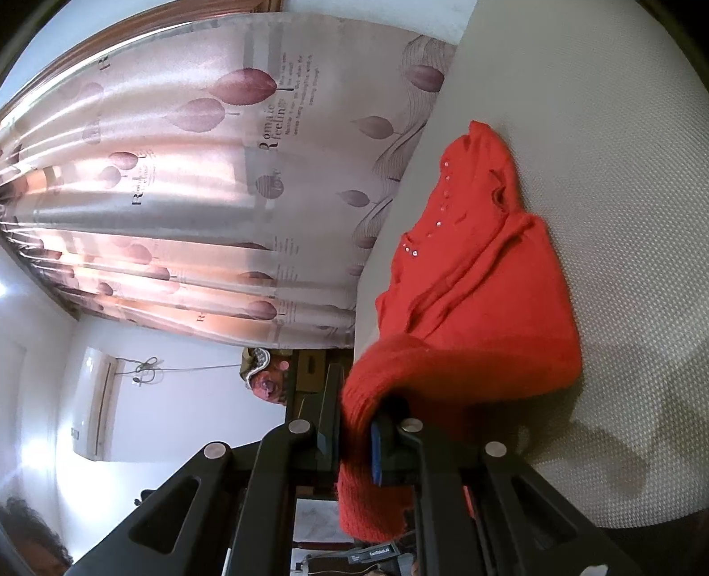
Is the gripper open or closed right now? The gripper looks mostly closed, with red fabric at its jaws.
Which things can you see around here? I can see a red knitted garment, a grey textured surface, a curtain with a leaf print, white walls, a white wall unit with a cable, a black gripper and part of someone's head with dark hair.
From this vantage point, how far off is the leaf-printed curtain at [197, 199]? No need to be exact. Roughly 67 centimetres
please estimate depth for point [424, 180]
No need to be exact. Roughly 49 centimetres
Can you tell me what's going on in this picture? A black gripper is at a red knitted garment on a grey textured surface, in a room with a printed curtain and white walls that appears tilted on its side.
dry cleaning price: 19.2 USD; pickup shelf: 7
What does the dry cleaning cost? The dry cleaning costs 19.2 USD.
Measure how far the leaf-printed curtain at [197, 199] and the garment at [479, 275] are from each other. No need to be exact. Roughly 75 centimetres
